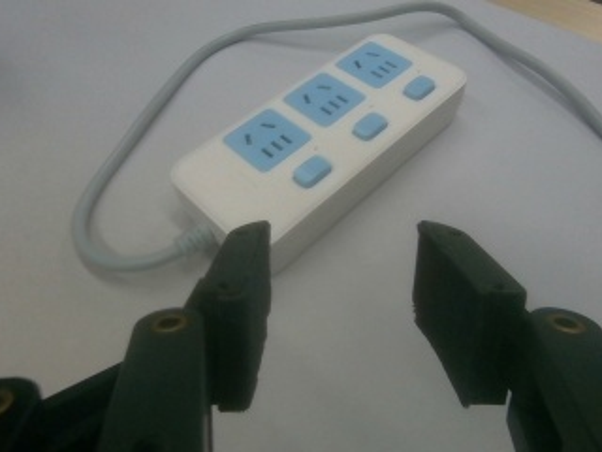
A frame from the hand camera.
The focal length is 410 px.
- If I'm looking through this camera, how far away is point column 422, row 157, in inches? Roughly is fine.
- approximately 9in
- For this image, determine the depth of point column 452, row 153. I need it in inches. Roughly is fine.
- approximately 9in
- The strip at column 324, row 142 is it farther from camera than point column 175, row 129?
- no
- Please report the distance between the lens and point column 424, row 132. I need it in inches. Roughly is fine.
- approximately 9in
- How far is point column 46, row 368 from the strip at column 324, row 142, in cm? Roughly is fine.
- approximately 16cm
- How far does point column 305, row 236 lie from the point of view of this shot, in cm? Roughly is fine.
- approximately 20cm
